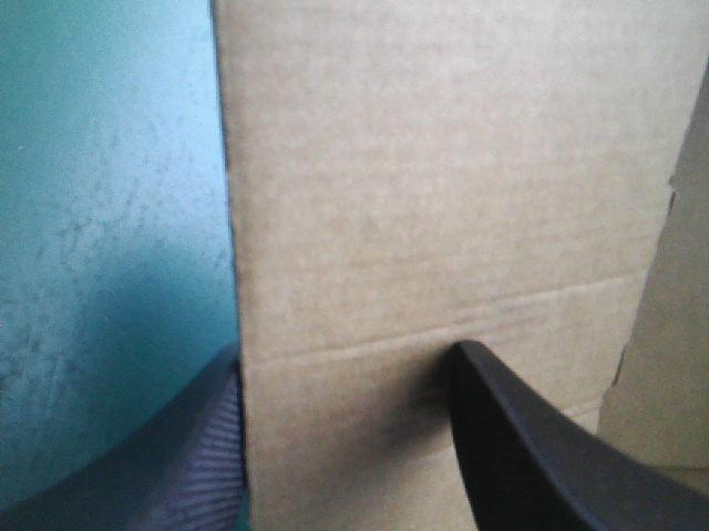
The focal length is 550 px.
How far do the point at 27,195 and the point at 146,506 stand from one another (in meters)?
0.240

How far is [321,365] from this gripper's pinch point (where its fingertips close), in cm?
1.9

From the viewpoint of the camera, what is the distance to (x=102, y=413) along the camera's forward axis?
252mm

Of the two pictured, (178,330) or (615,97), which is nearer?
(615,97)

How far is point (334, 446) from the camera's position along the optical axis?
4.46 inches

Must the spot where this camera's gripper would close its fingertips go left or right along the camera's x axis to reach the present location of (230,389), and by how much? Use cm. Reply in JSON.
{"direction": "left", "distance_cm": 2.3}

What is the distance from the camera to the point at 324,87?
0.083 meters

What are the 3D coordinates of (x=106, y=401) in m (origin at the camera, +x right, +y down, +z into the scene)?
(-0.112, 0.075, 0.254)

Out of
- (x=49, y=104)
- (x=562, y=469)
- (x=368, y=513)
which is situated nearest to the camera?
(x=562, y=469)

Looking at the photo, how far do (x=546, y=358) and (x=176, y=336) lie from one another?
0.196m

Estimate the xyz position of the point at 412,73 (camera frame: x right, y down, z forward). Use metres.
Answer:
(0.010, -0.027, 0.089)

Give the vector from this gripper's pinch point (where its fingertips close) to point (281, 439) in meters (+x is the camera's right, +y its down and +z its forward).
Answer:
(-0.015, 0.007, -0.014)

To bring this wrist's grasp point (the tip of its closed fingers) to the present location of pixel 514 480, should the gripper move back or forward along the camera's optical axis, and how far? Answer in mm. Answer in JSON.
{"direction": "back", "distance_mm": 39}

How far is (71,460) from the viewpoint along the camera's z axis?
241mm

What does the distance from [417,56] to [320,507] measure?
94mm

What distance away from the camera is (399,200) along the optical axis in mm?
98

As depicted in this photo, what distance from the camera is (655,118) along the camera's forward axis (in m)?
0.123

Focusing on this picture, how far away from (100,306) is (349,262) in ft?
0.674

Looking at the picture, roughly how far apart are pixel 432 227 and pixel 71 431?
215 millimetres

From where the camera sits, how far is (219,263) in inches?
11.74

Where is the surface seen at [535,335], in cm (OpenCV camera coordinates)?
(4.4, 2.3, 13.2)

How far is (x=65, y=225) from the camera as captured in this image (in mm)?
265

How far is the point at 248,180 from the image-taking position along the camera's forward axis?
0.083 m

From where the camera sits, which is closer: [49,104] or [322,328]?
[322,328]

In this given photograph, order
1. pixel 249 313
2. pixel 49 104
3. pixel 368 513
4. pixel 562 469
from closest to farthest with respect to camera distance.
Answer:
pixel 562 469, pixel 249 313, pixel 368 513, pixel 49 104

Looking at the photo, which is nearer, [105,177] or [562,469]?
[562,469]
